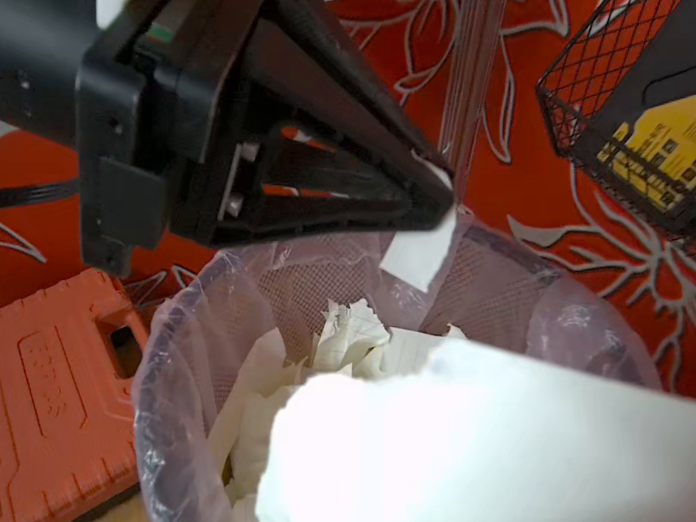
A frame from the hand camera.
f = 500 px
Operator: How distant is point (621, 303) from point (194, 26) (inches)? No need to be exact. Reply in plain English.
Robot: The straight-line distance between point (194, 26) and point (621, 303) is 21 inches.
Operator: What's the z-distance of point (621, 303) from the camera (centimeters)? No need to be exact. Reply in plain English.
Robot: In camera coordinates, point (621, 303) has a depth of 54 centimeters.
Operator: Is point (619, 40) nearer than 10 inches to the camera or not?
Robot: nope
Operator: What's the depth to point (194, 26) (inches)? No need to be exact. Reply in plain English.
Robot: The z-distance from the camera to point (194, 26) is 5 inches.
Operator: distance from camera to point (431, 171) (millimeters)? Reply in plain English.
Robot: Looking through the camera, point (431, 171) is about 165 millimeters away.
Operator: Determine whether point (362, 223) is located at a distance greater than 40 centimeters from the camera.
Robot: nope
